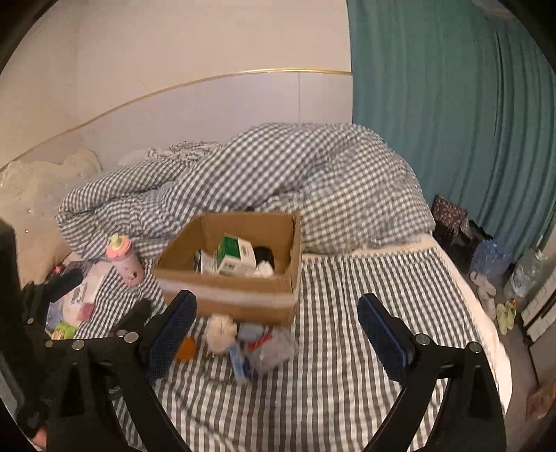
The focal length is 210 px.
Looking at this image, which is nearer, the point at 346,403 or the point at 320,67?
the point at 346,403

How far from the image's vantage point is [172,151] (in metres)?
0.91

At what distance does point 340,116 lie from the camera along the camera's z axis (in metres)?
1.15

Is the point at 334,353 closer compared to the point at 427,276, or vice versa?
the point at 334,353

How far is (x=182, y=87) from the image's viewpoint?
101.7 cm

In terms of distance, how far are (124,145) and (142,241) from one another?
1.17 metres

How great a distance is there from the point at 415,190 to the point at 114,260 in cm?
90.7

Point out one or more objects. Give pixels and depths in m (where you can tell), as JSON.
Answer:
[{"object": "floor", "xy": [517, 351]}, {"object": "box", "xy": [243, 296], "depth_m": 0.350}]

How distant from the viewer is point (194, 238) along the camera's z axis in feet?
1.69

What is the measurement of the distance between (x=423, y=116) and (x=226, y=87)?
1344 mm

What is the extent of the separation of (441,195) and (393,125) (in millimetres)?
833

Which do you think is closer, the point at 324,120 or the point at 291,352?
the point at 291,352

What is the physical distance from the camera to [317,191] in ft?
1.73

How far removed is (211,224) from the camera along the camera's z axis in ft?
1.78

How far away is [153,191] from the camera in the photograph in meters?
0.61

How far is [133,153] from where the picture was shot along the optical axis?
101.8cm

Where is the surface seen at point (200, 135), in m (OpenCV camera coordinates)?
(-0.501, -0.631, 1.217)

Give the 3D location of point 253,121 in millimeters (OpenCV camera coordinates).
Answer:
(-151, -682, 1177)
